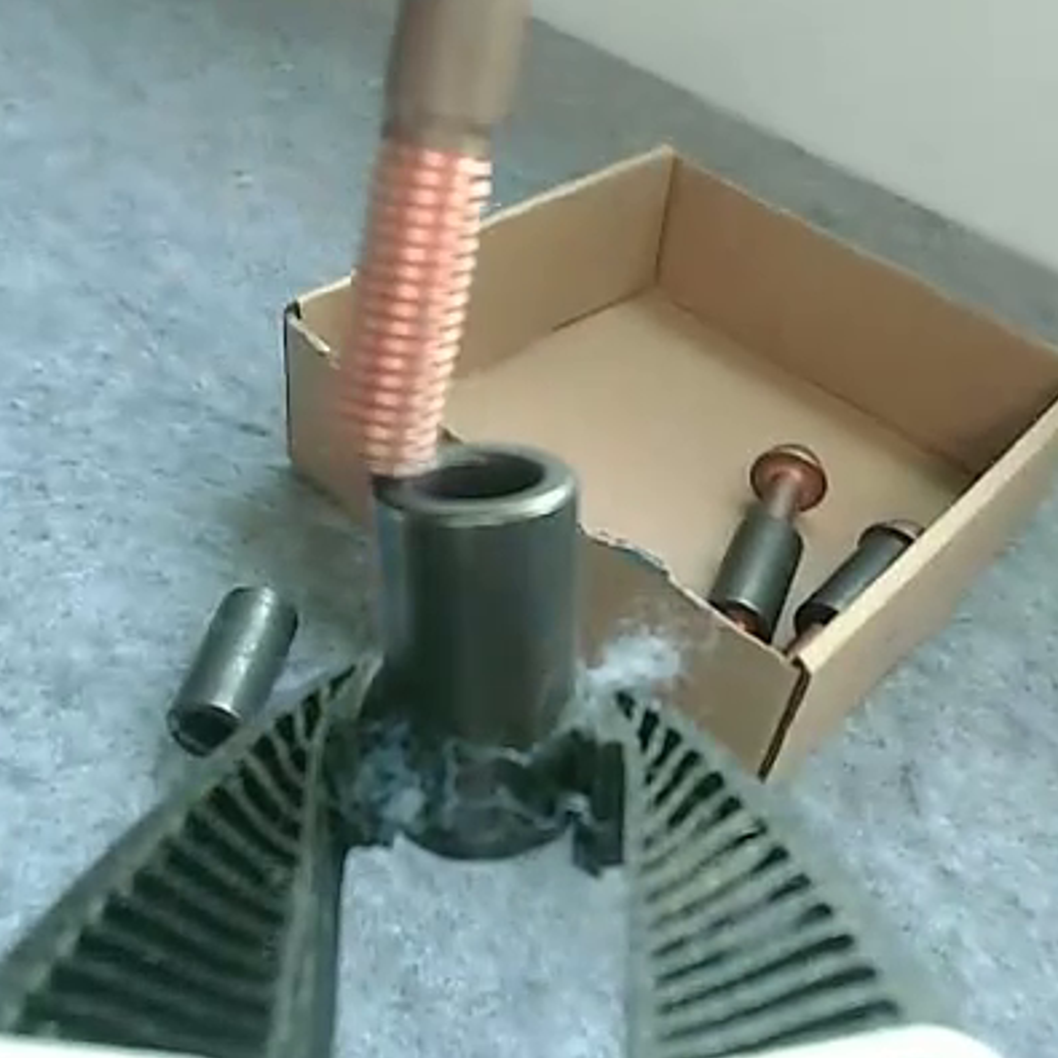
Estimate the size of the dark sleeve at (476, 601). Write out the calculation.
Physical size ≈ 2.5 cm
Edge pixels: (476, 445), (476, 743)
Size in pixels = 743 - 445 = 298 px
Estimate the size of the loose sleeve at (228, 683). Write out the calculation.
Physical size ≈ 3.8 cm
Edge pixels: (196, 753), (273, 588)
Size in pixels = √((273 - 196)² + (753 - 588)²) = 182 px
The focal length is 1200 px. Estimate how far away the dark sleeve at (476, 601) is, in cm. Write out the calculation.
Distance from the camera = focal length · physical size / size in pixels = 1200 · 2.5 / 298 = 10.1 cm
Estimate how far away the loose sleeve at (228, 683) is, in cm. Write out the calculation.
Distance from the camera = focal length · physical size / size in pixels = 1200 · 3.8 / 182 = 25.1 cm
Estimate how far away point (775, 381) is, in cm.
38.0
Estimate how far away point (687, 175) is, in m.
0.380
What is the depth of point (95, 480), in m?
0.308
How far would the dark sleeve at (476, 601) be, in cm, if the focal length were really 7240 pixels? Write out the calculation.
Distance from the camera = focal length · physical size / size in pixels = 7240 · 2.5 / 298 = 60.7 cm
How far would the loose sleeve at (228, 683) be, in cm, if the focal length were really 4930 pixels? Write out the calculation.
Distance from the camera = focal length · physical size / size in pixels = 4930 · 3.8 / 182 = 102.9 cm
